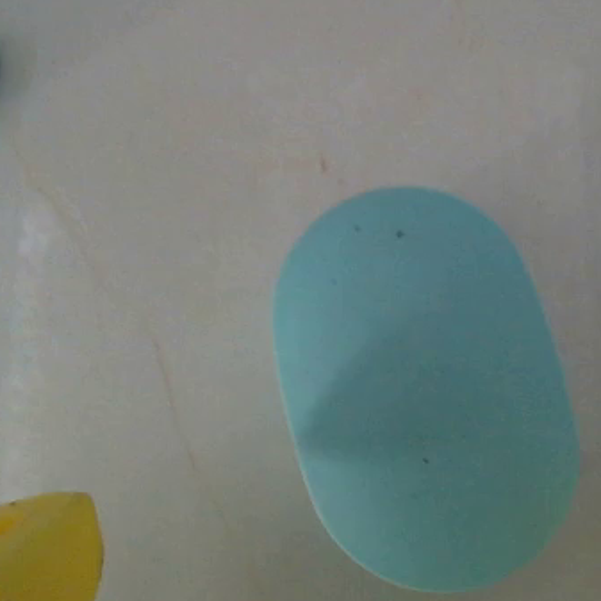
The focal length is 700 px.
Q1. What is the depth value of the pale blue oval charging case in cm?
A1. 10

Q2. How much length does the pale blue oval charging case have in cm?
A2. 6

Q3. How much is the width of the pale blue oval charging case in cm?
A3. 4

